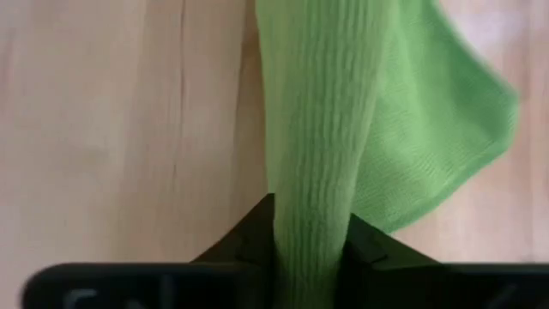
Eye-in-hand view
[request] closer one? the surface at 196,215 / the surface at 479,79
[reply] The surface at 196,215.
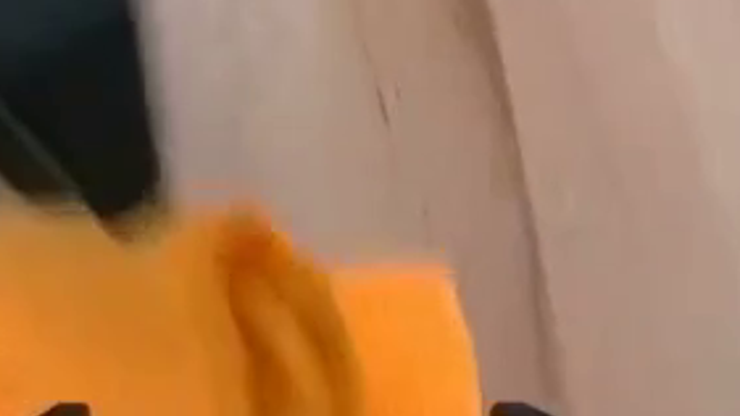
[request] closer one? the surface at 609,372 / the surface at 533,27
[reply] The surface at 609,372.
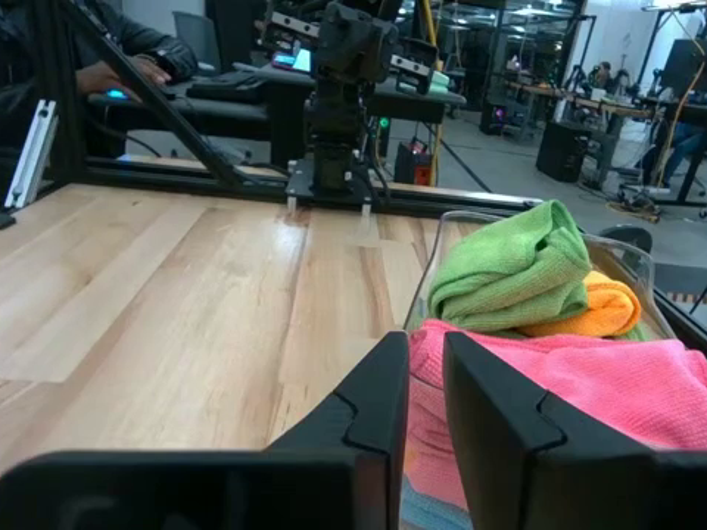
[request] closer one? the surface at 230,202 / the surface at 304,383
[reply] The surface at 304,383.
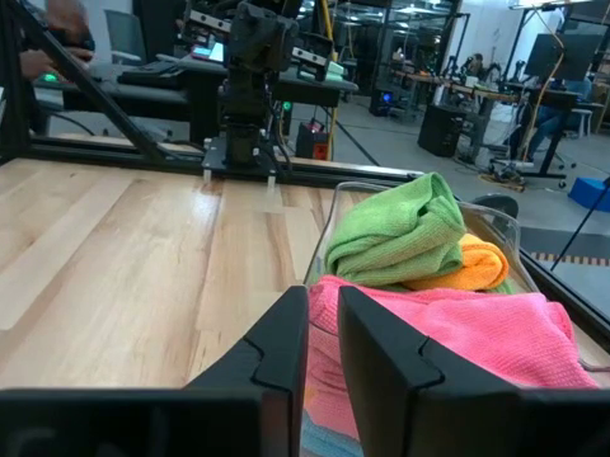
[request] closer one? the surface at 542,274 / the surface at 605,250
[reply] The surface at 542,274.
